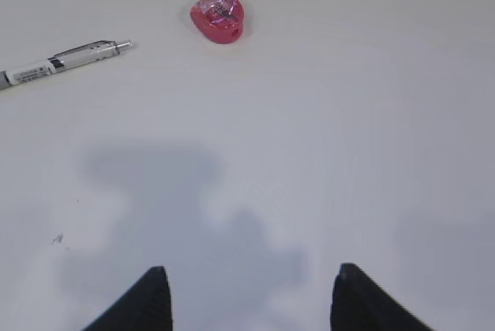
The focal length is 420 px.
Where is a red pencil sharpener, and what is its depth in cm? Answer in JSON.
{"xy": [218, 17], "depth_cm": 33.4}
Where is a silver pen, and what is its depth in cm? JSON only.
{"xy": [99, 50], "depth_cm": 32.7}
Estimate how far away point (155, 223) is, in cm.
30.1
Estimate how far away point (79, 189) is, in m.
0.305
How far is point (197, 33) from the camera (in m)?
0.347
